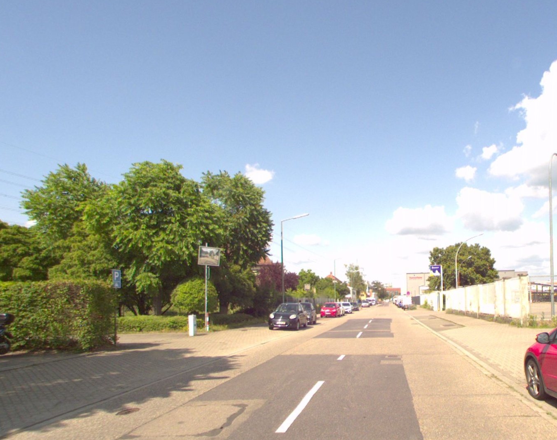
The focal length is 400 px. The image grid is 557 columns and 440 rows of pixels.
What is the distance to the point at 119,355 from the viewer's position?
12.6 meters

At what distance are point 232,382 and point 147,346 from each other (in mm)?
8066

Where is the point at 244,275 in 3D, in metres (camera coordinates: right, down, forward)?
(-2.24, 3.90, 29.31)

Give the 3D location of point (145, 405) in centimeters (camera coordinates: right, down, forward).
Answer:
(-201, 284, 638)

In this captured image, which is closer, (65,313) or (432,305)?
(65,313)

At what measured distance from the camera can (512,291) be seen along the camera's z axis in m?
17.5

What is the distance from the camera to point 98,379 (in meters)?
9.03

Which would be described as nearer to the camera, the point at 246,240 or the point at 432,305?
the point at 246,240

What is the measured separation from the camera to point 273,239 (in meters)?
32.8

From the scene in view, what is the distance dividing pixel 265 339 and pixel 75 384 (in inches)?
345

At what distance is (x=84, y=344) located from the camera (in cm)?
1323

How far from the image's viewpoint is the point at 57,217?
2698 cm

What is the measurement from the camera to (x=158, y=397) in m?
6.94

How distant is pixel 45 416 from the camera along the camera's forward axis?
6.26m

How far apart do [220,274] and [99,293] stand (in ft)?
45.0

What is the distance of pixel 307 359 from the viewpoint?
1021cm

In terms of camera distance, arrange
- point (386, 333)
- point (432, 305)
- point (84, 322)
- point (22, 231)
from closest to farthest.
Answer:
point (84, 322), point (386, 333), point (22, 231), point (432, 305)

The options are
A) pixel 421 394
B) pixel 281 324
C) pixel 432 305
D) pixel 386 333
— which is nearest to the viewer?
pixel 421 394

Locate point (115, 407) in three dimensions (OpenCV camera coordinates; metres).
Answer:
(-2.46, 2.86, 6.46)

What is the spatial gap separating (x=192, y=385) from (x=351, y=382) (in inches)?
121

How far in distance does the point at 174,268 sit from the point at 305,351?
1278 cm

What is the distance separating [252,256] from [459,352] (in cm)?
2208

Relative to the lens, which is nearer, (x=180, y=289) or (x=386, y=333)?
(x=386, y=333)
